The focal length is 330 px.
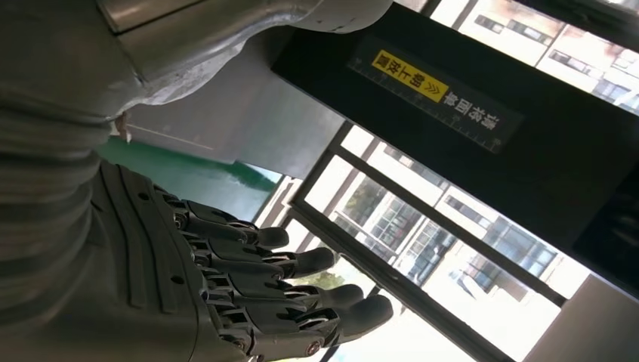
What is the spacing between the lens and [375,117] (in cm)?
38.8

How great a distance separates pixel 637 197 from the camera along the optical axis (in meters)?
0.307

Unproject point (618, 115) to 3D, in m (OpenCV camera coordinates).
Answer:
(0.290, -0.064, 0.313)

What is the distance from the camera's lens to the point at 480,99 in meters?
0.351

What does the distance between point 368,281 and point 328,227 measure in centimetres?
45.1

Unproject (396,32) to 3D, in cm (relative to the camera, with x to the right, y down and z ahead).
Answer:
(9.1, -17.8, 38.9)

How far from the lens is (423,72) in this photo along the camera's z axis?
37.4cm

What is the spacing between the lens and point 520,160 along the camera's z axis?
33.6 centimetres

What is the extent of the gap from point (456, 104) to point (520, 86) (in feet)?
0.211

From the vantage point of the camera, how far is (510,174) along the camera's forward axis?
33.8 cm

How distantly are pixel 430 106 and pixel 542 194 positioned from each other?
0.147 meters

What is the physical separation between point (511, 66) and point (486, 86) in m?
0.031

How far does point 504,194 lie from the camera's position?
1.109ft

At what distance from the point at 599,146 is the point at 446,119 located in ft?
0.478

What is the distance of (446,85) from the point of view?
364 mm

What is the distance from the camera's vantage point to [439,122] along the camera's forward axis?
363 mm

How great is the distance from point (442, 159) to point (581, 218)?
143mm

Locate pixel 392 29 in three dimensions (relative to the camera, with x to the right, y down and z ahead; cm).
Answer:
(8.7, -18.2, 39.1)
